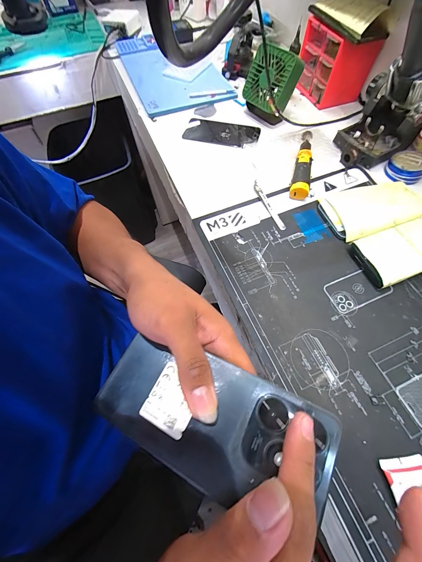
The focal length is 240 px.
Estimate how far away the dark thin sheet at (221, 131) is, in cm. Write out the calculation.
Opposite edges: (186, 128), (258, 139)
Physical size across the view ~ 15.4 cm
Size in pixels = sqrt((258 - 186)**2 + (139 - 128)**2) = 73 px
Distance = focal length * physical size / size in pixels = 240 * 15.4 / 73 = 50.6 cm
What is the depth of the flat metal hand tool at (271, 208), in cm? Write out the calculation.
Opposite edges: (254, 183), (284, 230)
Physical size across the view ~ 9.5 cm
Size in pixels = sqrt((284 - 254)**2 + (230 - 183)**2) = 56 px
Distance = focal length * physical size / size in pixels = 240 * 9.5 / 56 = 40.7 cm
